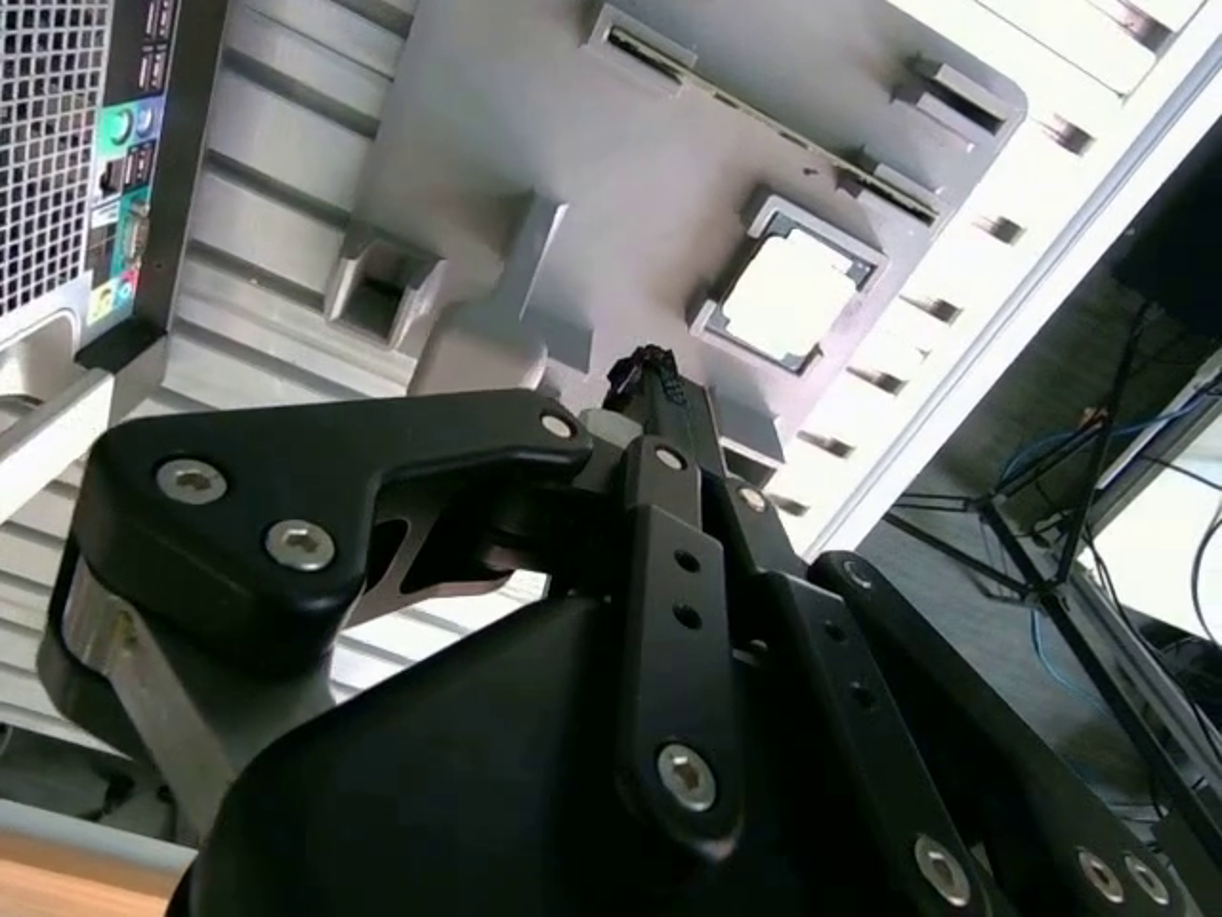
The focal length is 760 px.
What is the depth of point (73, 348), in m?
0.28
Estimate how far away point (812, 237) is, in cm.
29.5
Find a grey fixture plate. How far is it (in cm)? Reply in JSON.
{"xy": [503, 109], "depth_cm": 28.5}
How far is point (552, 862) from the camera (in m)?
0.06
